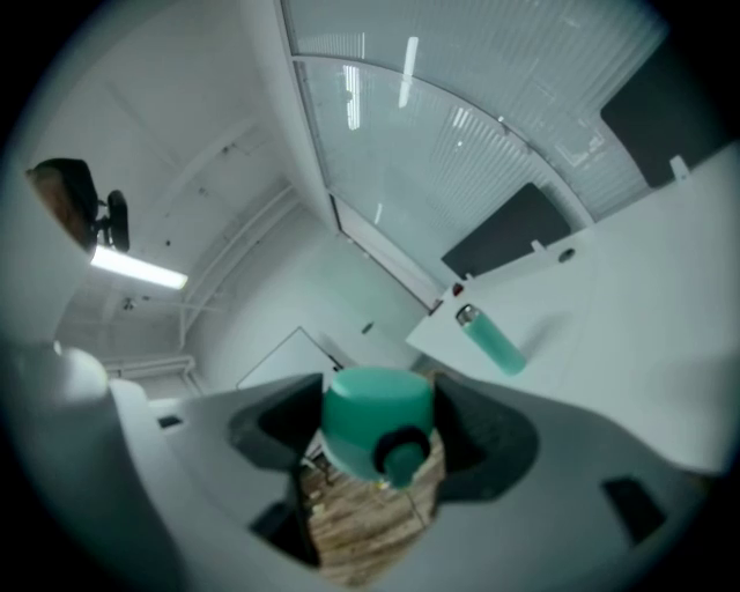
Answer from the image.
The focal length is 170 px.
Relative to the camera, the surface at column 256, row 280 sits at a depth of 2.88m.
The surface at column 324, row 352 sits 2.41m from the camera.
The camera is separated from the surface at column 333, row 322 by 2.80m.
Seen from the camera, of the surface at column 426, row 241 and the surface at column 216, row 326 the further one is the surface at column 216, row 326.
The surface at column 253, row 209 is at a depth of 2.53m.
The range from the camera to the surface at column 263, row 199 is 2.53m.
